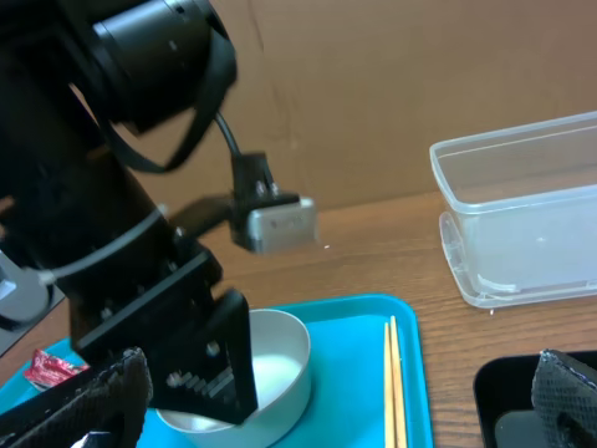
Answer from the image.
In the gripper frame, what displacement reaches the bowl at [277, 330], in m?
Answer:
left by 0.055; down by 0.159; forward by 0.207
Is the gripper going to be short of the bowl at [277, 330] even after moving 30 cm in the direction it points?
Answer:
no
